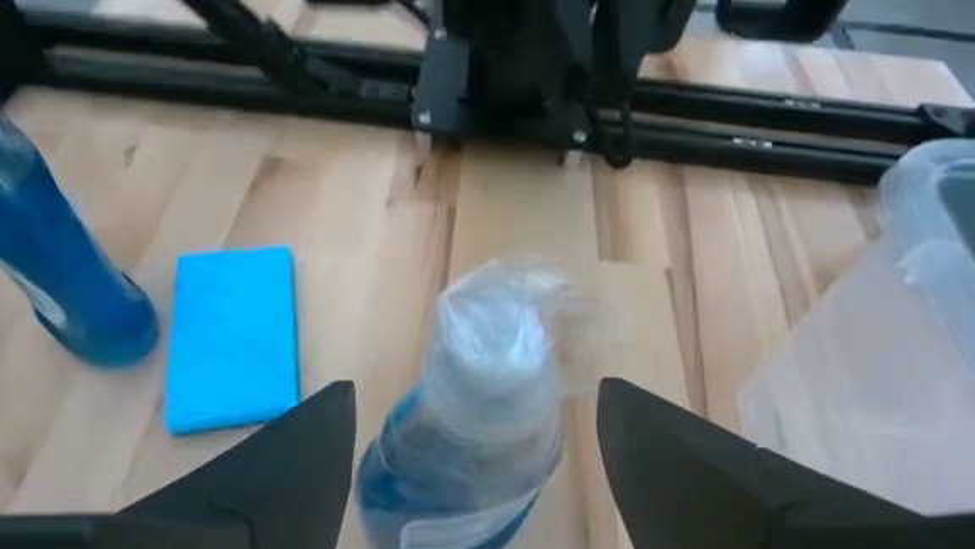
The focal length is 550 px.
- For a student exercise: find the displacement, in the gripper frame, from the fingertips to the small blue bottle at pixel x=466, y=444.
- 0.1 inches to the left, 0.8 inches down, 0.6 inches forward
